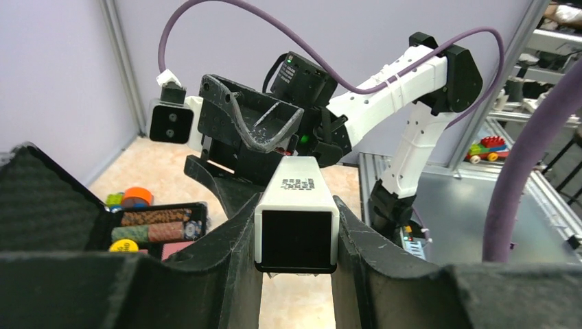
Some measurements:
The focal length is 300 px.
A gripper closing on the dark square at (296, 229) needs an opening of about 2.4 centimeters.
